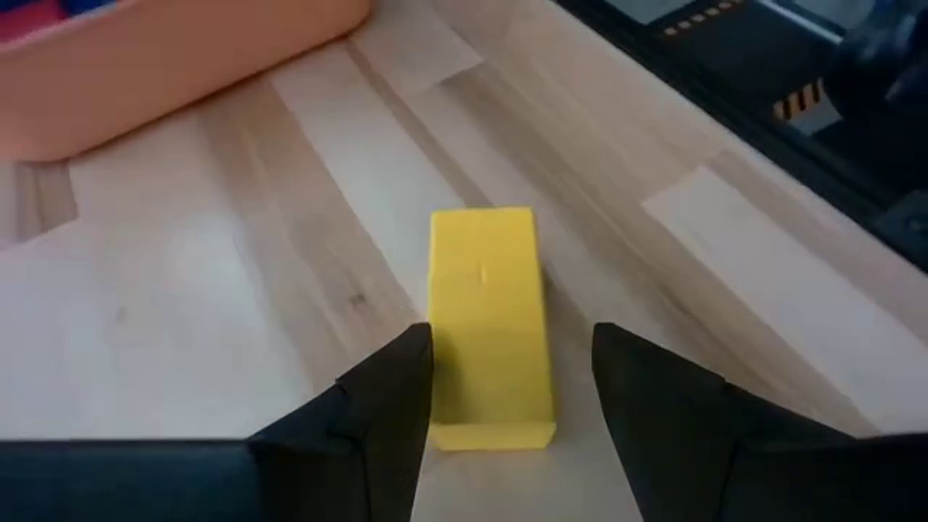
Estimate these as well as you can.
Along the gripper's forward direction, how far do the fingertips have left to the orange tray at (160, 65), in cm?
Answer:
10.5 cm or so.
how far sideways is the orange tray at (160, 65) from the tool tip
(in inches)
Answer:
Something like 5.3 in to the left.
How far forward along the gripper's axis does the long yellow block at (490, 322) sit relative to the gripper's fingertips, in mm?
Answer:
The long yellow block at (490, 322): 8 mm.
